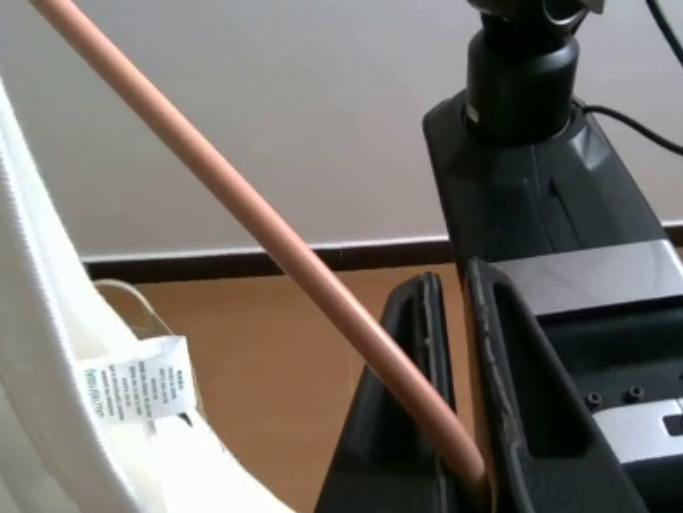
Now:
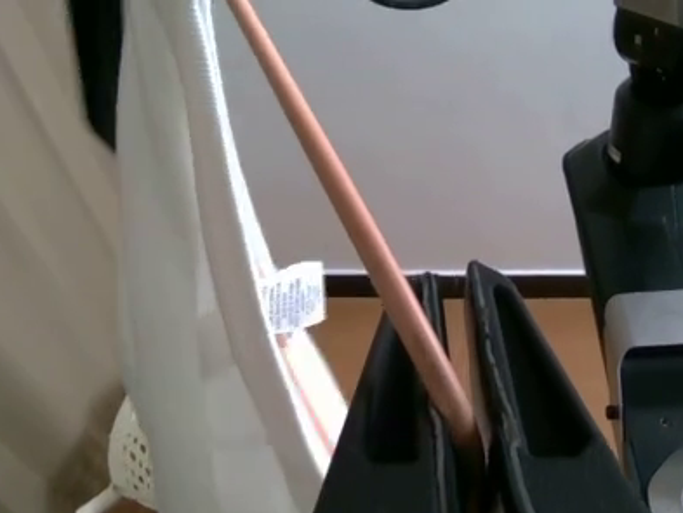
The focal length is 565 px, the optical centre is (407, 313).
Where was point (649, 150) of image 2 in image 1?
[506, 107]
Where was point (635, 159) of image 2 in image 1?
[493, 118]
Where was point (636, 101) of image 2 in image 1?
[491, 55]
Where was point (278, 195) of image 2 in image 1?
[135, 169]
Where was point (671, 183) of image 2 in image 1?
[531, 143]
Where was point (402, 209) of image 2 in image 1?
[275, 179]
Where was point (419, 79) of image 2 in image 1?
[280, 36]
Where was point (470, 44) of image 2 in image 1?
out of view
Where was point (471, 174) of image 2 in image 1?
[346, 139]
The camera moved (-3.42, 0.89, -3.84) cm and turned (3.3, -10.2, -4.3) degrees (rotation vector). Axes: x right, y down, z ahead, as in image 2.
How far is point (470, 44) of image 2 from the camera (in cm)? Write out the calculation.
In image 1: out of view, so can't triangulate
Estimated depth ≈ 108.6 cm
